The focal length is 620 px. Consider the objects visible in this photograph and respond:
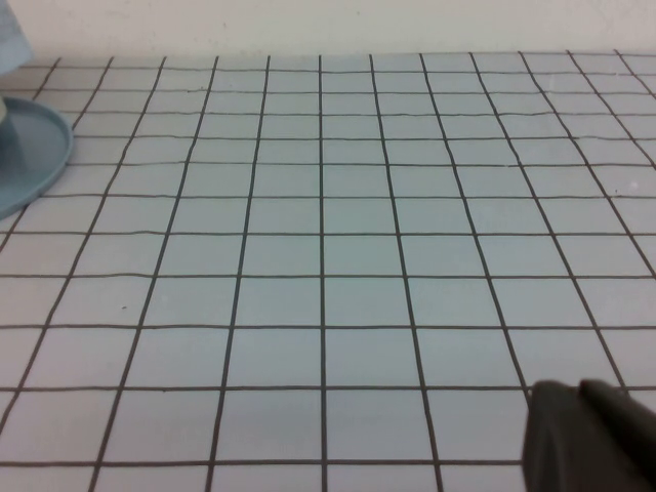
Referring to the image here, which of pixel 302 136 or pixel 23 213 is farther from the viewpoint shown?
pixel 302 136

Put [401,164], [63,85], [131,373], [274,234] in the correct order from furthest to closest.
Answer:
[63,85] > [401,164] > [274,234] > [131,373]

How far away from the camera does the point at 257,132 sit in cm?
47.1

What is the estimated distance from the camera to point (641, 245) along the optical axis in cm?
38.3

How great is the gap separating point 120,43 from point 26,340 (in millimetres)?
332

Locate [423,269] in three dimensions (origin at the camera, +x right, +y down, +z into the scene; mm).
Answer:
(61, 9, 363)

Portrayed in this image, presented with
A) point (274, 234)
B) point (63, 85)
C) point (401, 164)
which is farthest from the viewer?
point (63, 85)

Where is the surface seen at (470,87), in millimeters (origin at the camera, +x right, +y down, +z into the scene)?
(129, -142, 533)

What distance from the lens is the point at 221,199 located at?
1.336 feet

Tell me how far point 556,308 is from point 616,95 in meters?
0.275

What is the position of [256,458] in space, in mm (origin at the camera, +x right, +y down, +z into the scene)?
(-27, 89, 270)

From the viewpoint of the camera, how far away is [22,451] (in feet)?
0.887

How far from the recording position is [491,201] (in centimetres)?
41.4

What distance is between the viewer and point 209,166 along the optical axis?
0.435 metres

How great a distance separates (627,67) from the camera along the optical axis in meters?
0.569

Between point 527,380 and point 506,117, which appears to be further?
point 506,117

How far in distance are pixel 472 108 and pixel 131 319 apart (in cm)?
32.4

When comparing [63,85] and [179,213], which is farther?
[63,85]

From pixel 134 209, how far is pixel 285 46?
24.7cm

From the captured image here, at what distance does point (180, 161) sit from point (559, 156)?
0.273 m

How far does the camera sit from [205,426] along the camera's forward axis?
0.281 meters

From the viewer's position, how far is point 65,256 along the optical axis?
36.3 cm

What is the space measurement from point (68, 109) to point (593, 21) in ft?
1.537
